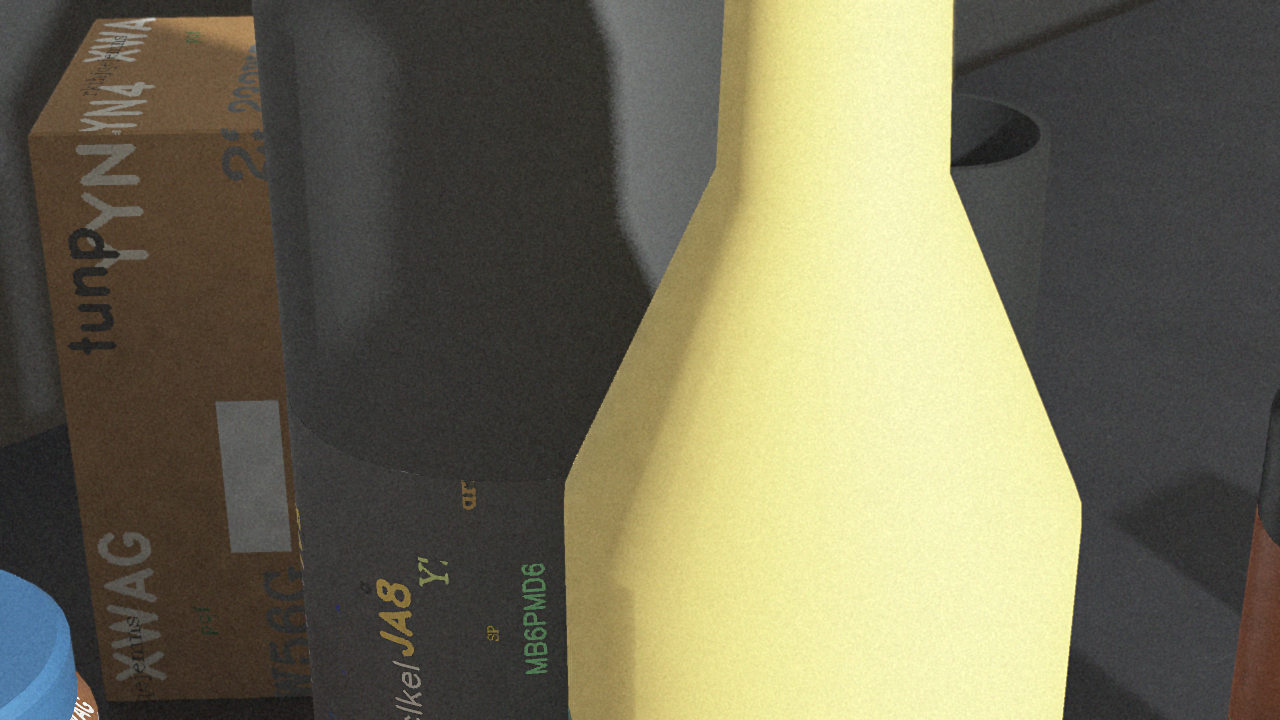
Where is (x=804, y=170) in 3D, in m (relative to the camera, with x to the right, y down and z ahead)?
(0.021, -0.025, 0.289)

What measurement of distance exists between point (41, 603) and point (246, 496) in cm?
16.9

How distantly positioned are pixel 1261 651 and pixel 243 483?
0.840 ft

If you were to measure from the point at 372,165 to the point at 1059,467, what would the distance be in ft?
0.42

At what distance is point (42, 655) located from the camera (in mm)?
387

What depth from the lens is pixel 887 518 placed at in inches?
11.57

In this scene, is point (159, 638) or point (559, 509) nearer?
point (559, 509)

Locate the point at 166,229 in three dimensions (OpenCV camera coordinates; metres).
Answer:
(-0.114, -0.031, 0.536)

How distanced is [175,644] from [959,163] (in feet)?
0.95

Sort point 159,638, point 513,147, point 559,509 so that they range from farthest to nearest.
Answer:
point 159,638
point 559,509
point 513,147

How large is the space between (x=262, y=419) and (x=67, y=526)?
148mm

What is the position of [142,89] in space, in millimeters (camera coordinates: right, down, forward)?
(-123, -67, 550)

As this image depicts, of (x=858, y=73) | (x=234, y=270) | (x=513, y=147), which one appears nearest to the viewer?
(x=858, y=73)

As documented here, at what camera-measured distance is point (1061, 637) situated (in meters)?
0.32

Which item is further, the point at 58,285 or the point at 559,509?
the point at 58,285

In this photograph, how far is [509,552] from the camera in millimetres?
400

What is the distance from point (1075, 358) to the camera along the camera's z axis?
777mm

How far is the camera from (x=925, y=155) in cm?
29.2

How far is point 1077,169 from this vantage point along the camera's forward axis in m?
0.93

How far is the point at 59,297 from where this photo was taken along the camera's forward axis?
0.54 metres

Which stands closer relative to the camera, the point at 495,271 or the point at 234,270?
the point at 495,271

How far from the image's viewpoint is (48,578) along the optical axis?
2.145 ft

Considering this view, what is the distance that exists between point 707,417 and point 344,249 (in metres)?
0.11
